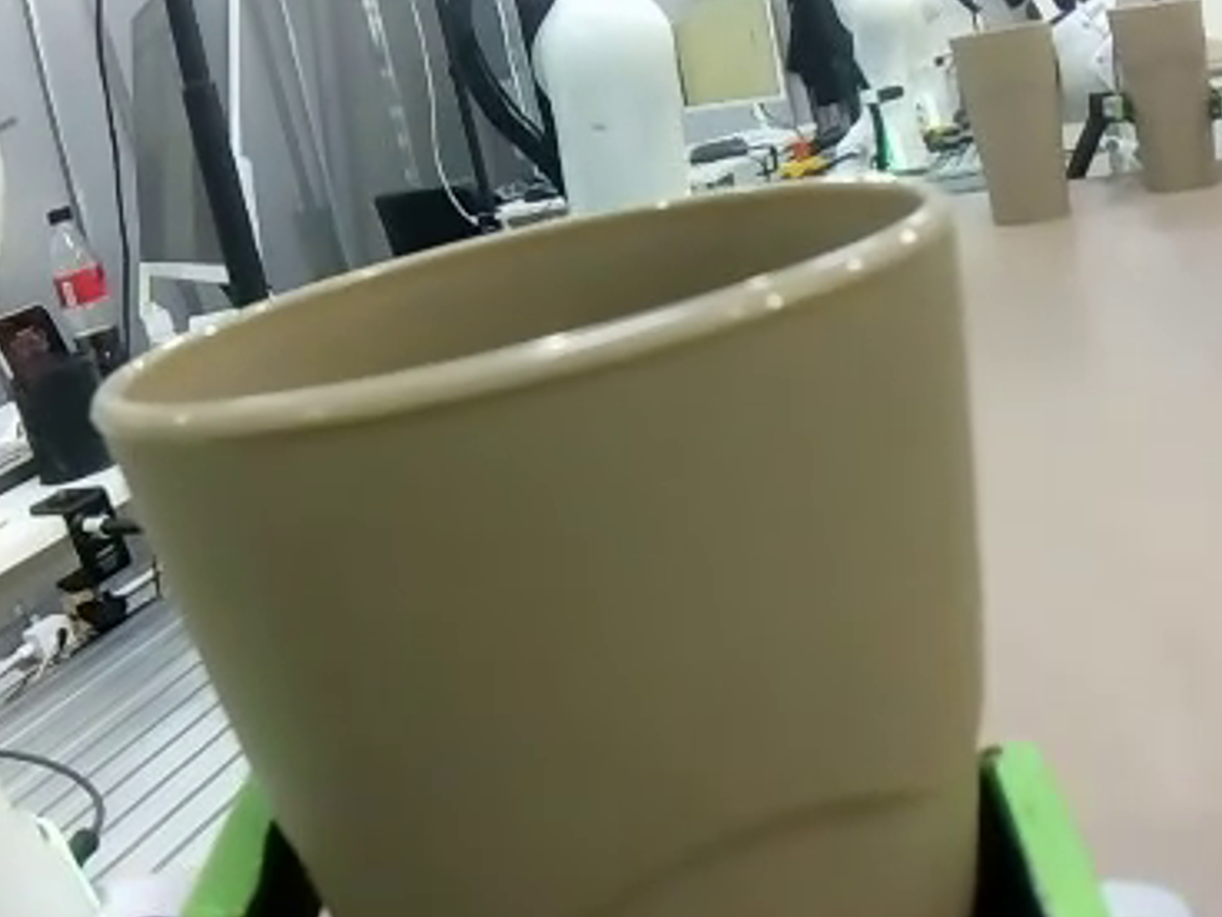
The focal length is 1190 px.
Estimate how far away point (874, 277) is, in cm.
7.6
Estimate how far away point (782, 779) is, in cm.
8.3
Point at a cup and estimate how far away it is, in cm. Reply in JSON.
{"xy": [589, 642], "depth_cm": 7.6}
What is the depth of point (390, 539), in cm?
7.5
